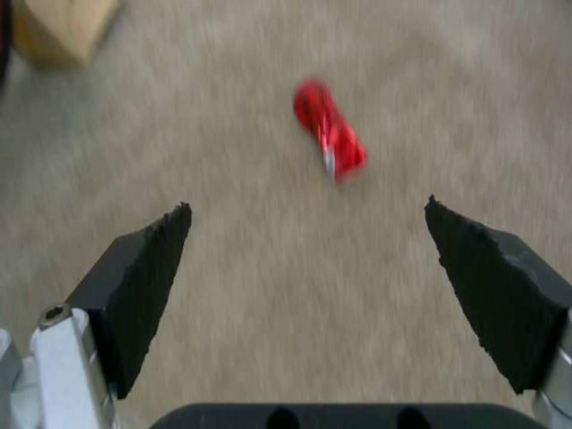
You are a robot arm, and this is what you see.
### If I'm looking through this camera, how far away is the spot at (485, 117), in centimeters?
Approx. 51.7 centimeters.

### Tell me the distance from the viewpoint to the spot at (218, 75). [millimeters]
Approx. 480 millimeters.

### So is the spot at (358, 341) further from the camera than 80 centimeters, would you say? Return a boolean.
False

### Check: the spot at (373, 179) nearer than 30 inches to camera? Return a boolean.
True

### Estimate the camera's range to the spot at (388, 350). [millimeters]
Approx. 361 millimeters.

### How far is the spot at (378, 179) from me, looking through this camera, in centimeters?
Approx. 44.5 centimeters.

